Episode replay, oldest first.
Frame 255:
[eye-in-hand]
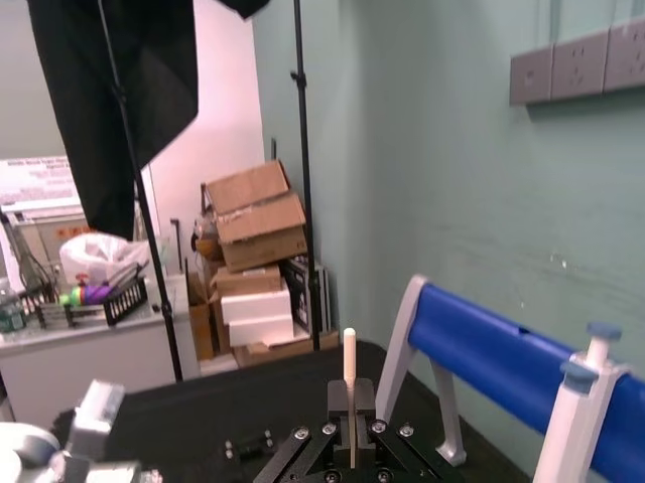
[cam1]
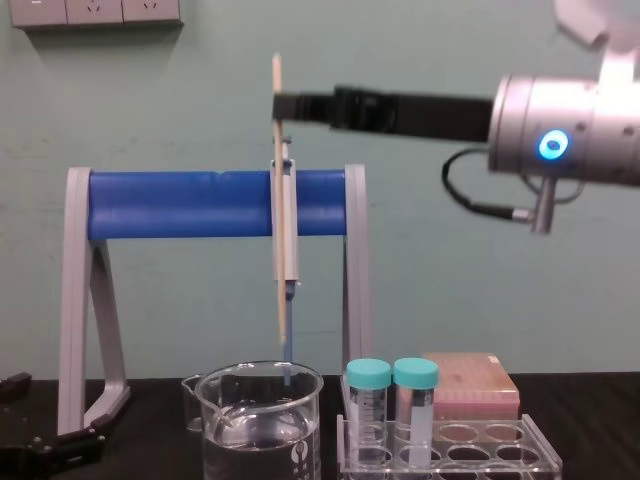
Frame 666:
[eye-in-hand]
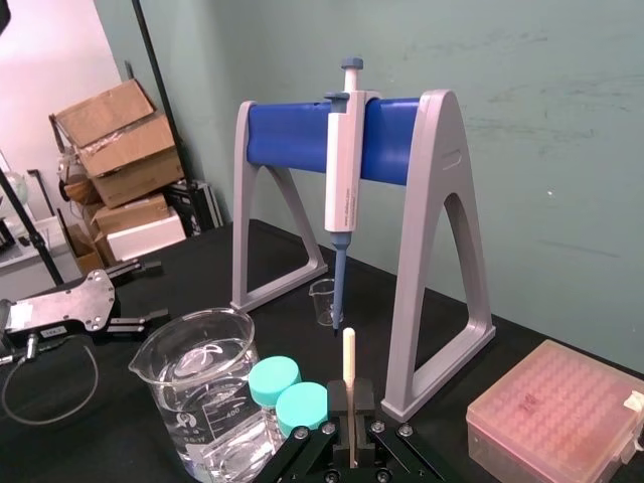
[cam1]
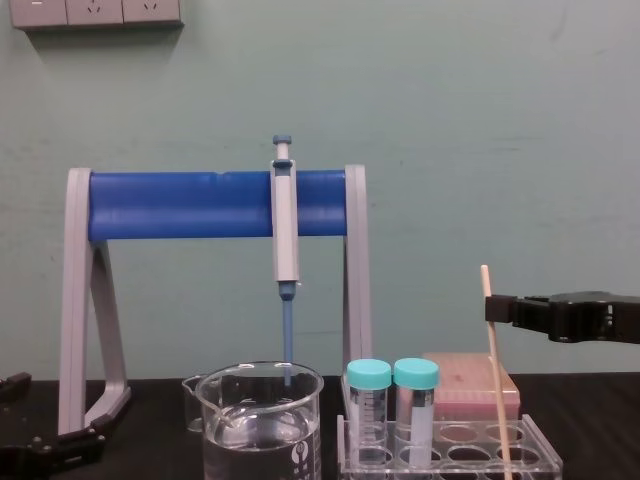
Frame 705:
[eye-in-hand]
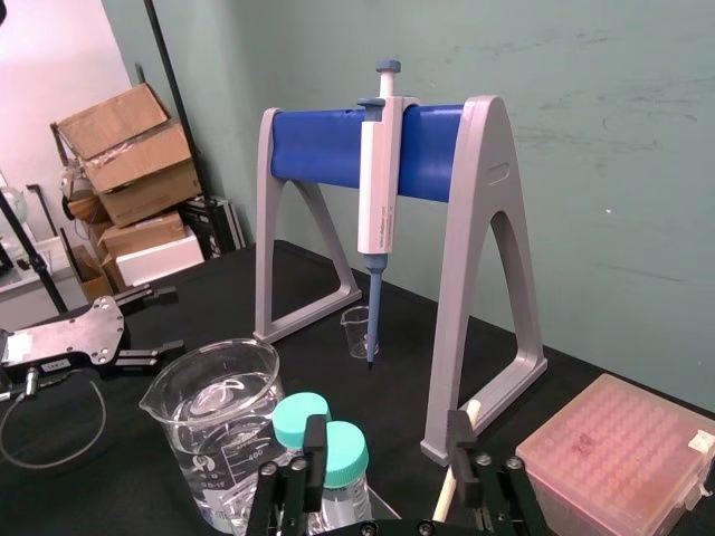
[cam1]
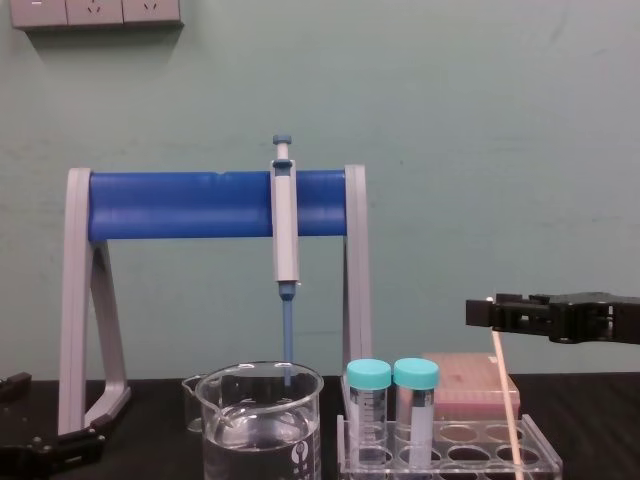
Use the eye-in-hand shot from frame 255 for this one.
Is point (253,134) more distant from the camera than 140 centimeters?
Yes
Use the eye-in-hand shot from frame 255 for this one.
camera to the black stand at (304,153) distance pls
109.8 centimeters
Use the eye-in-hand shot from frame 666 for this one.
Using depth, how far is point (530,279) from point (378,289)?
34.4 centimeters
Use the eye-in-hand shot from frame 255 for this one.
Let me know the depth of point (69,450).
28.4 centimeters
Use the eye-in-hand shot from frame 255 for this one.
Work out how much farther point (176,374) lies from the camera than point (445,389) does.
70.7 centimeters
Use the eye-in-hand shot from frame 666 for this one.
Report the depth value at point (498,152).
69.0 centimeters
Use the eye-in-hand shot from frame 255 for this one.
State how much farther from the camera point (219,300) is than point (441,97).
83.4 centimeters
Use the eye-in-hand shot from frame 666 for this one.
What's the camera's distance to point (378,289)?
57.3 centimeters
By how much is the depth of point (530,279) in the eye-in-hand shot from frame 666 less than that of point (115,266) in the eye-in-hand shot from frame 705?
99.5 centimeters
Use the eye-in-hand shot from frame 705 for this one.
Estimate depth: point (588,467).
28.0 centimeters
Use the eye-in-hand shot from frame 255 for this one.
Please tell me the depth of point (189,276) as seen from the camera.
256.0 centimeters
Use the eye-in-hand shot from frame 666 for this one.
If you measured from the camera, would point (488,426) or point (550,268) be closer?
Point (488,426)
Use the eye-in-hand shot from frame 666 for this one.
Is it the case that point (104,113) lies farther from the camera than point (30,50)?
No
